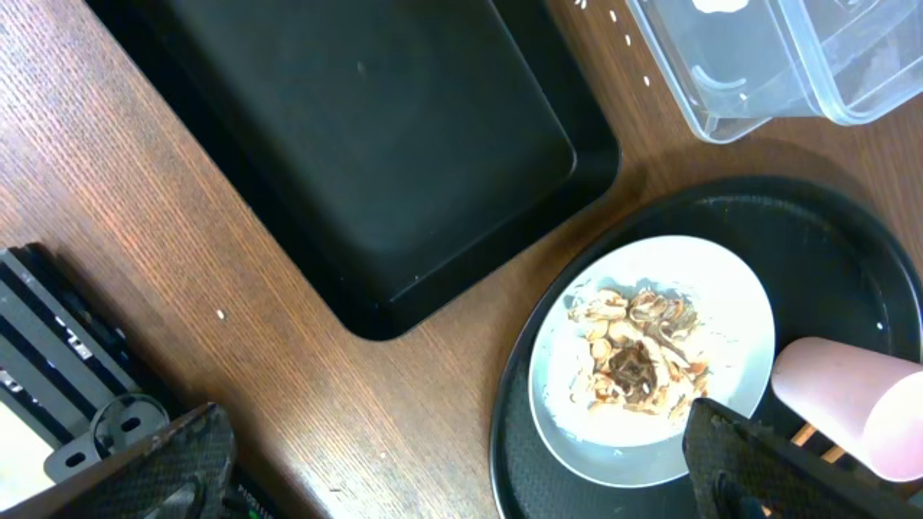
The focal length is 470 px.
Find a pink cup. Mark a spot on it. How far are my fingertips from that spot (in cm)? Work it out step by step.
Where the fingertips would meet: pixel (458, 426), depth ≈ 9.5 cm
Pink cup: pixel (847, 387), depth ≈ 30.5 cm
Forward = object depth - fingertip depth = 30.5 - 9.5 = 21.0 cm
Right of the fingertips ≈ 25.4 cm
Down from the fingertips ≈ 4.9 cm
Straight-line distance = sqrt(forward^2 + right^2 + down^2) = sqrt(21.0^2 + 25.4^2 + 4.9^2) = 33.3 cm
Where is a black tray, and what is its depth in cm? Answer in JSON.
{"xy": [395, 121], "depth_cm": 28.2}
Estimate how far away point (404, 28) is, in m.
0.272
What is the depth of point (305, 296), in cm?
29.4
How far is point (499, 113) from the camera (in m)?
0.292
